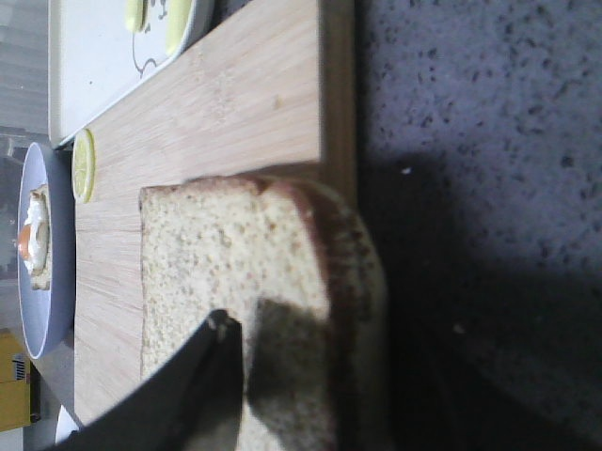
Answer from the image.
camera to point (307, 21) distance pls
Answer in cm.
The depth is 15.1 cm.

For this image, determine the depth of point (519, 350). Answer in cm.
The camera is 11.2 cm from point (519, 350).

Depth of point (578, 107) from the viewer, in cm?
Its depth is about 10.3 cm.

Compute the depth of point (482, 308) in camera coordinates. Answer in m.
Close to 0.119 m.

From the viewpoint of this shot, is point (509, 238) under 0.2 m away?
yes

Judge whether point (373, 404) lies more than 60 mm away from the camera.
yes

